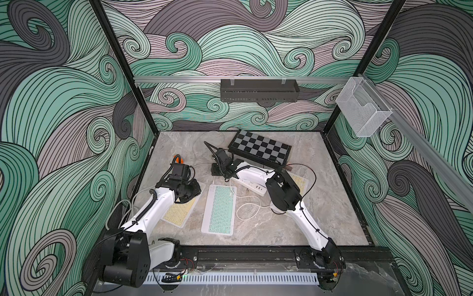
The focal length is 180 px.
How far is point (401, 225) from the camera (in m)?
0.729
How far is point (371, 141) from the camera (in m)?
0.885
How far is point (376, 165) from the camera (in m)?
0.854
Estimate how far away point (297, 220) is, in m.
0.645
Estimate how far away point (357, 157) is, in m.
0.979
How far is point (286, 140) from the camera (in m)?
1.190
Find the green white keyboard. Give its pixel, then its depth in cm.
(219, 218), 85.5 cm
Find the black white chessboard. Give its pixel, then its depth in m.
(244, 143), 1.121 m
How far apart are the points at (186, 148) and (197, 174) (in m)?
0.212
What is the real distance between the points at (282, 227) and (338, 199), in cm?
34.6
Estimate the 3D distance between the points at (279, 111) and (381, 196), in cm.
69.0
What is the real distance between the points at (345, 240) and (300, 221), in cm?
34.6
